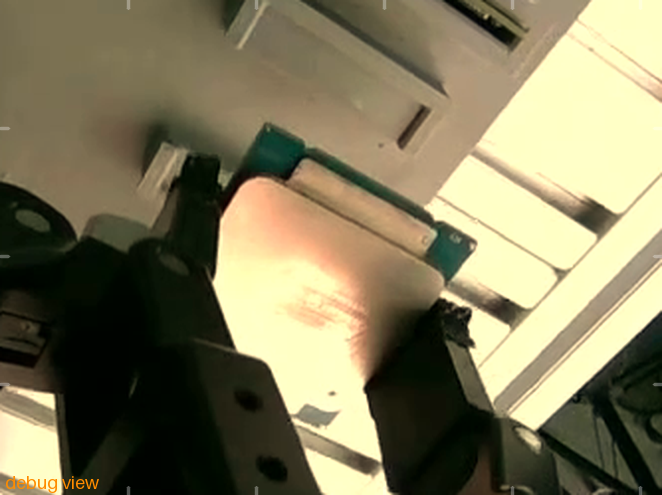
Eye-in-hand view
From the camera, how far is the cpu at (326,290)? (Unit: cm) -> Approximately 14.3 centimetres
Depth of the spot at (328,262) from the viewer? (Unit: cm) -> Approximately 14.0 centimetres
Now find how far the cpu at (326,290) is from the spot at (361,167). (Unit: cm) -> Approximately 8.8 centimetres
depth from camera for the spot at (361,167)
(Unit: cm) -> Approximately 22.5 centimetres
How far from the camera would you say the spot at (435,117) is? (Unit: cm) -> Approximately 20.7 centimetres
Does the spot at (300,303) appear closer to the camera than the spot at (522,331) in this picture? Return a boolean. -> True
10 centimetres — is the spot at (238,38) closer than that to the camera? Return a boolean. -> False
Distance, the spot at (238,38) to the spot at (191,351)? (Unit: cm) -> Approximately 12.3 centimetres
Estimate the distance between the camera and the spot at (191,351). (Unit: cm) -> Approximately 8.7 centimetres
